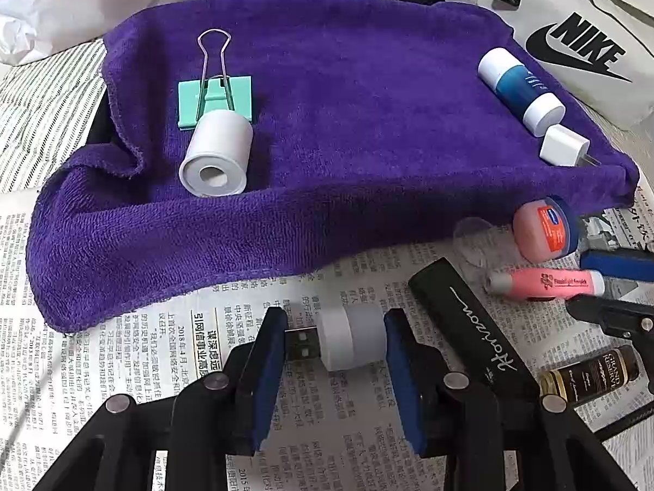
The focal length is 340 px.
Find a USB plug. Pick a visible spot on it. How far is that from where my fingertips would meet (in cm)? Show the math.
Where the fingertips would meet: at (334, 320), depth ≈ 13.1 cm
USB plug: at (340, 338), depth ≈ 10.7 cm
Ahead = object depth − fingertip depth = 10.7 − 13.1 = -2.4 cm
Right of the fingertips ≈ 0.2 cm
Down from the fingertips ≈ 0.0 cm
Distance = √(ahead² + right² + down²) = √((-2.4)² + 0.2² + 0.0²) = 2.4 cm
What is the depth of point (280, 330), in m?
0.107
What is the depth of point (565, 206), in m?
0.159
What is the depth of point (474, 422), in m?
0.062
